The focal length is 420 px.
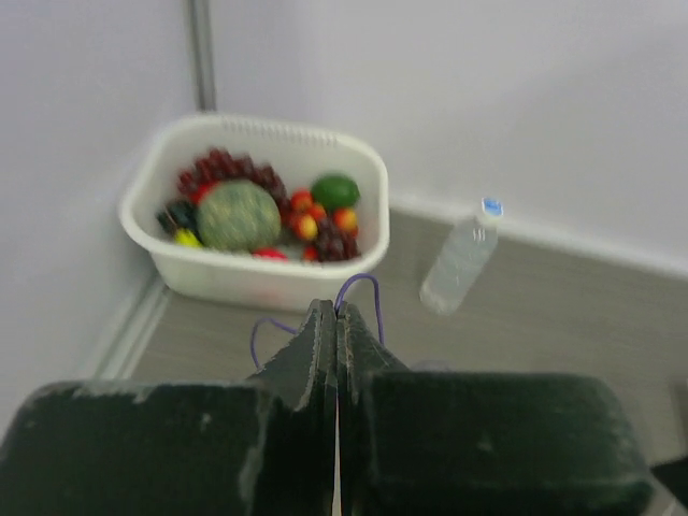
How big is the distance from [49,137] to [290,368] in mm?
443

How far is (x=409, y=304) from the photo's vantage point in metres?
0.674

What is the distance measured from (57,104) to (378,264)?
1.587 ft

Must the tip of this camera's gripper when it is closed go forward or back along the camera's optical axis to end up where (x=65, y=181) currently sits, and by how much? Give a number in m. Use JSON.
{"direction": "forward", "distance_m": 0.289}

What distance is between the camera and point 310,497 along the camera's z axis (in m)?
0.066

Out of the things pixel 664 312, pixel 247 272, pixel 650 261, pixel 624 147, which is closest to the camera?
pixel 247 272

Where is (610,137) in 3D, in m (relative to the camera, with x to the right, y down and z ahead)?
(0.423, -0.197, 0.667)

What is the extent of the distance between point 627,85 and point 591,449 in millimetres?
745

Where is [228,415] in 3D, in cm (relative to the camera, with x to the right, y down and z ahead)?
(-0.9, 1.2, 3.2)

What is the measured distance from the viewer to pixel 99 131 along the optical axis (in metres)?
0.475

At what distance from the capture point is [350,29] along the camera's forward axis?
1.999 feet

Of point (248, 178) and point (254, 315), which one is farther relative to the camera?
point (248, 178)

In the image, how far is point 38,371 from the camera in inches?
18.29

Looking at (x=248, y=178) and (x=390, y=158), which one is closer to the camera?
(x=248, y=178)

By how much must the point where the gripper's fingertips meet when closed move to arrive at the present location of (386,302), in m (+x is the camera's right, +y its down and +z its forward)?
(0.069, 0.049, 0.520)

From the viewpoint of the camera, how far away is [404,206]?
0.817m

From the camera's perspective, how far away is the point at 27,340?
1.431 ft

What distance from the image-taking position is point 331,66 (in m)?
0.655

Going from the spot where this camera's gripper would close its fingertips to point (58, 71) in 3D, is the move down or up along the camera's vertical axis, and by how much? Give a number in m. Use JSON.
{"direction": "up", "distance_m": 0.197}

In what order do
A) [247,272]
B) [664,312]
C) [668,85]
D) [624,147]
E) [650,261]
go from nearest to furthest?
[247,272], [668,85], [624,147], [664,312], [650,261]

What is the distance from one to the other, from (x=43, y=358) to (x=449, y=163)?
0.662m

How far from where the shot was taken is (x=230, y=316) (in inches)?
24.02

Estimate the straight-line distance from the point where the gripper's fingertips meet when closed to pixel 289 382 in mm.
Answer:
71

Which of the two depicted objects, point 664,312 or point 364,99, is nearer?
point 364,99

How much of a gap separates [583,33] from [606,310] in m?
0.449

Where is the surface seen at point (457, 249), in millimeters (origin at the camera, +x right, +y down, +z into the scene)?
(153, -14, 574)

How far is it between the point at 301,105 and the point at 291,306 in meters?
0.346
